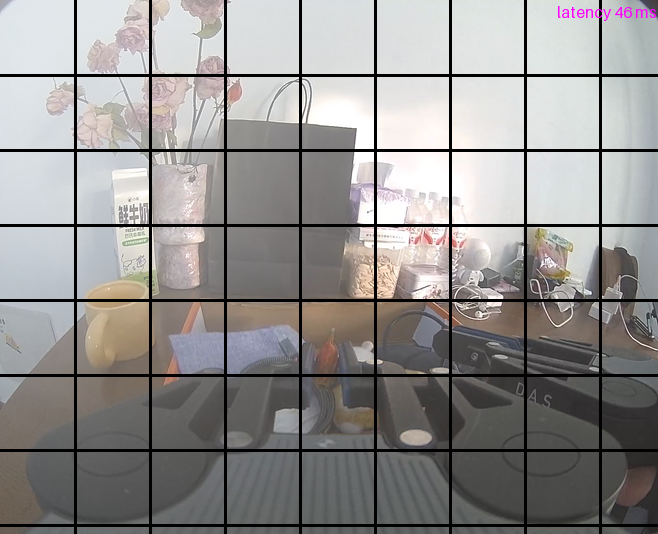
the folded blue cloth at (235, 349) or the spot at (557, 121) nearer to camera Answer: the folded blue cloth at (235, 349)
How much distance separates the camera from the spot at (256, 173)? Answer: about 51.7 centimeters
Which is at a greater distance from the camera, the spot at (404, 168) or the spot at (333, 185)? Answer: the spot at (404, 168)
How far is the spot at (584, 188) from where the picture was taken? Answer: about 76.9 centimeters
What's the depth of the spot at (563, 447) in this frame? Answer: about 4.4 centimeters
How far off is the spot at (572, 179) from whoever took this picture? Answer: about 74.7 centimeters
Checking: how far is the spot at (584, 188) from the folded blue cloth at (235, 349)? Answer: about 117.6 centimeters
